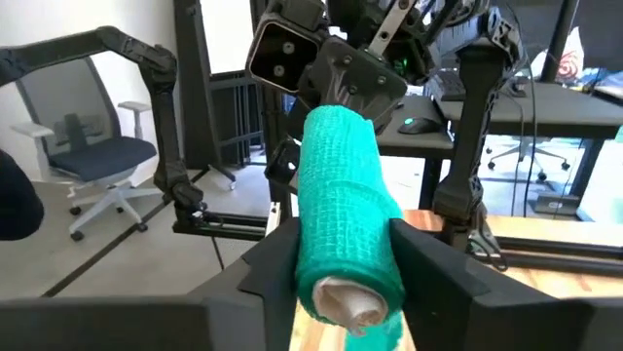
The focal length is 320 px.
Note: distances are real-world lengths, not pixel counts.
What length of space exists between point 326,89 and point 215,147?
2.681 m

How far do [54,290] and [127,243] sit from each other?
41.5 cm

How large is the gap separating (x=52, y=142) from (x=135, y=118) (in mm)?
497

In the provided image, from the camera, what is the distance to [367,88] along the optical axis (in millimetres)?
188

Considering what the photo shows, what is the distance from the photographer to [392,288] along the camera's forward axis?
8.5cm

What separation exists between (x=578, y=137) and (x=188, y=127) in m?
2.655

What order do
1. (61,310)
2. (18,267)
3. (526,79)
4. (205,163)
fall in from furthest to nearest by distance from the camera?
(205,163), (18,267), (526,79), (61,310)

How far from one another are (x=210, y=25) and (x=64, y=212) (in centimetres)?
176.4

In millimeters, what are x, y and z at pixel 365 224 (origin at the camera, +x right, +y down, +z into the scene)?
(14, 14, 93)

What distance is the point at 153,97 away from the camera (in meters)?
0.620

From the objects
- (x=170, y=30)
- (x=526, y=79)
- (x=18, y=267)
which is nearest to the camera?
(x=526, y=79)

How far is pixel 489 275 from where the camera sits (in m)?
0.066

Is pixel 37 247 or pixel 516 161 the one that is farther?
pixel 516 161

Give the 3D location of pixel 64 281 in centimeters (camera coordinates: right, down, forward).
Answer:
(-137.4, 56.9, 169.4)

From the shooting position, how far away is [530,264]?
59.9 cm

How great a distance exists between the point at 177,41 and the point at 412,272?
9.062ft

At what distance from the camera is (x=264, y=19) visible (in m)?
0.210

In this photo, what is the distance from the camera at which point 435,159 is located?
0.860 metres

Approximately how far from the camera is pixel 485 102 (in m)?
0.498

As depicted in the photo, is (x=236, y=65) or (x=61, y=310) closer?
(x=61, y=310)

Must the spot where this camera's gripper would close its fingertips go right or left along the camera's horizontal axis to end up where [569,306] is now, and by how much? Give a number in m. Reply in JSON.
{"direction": "right", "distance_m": 0.020}

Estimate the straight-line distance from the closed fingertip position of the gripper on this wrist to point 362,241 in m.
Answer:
0.021

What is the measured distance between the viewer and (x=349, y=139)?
128 millimetres

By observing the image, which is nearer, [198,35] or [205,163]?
[198,35]

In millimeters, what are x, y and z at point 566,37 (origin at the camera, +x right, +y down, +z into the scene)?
(864, -482, 1086)

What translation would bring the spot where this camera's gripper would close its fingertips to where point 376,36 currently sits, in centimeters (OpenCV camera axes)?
(2.6, -10.4, 8.4)

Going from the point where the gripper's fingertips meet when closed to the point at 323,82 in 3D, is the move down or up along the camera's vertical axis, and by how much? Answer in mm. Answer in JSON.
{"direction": "up", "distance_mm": 74}
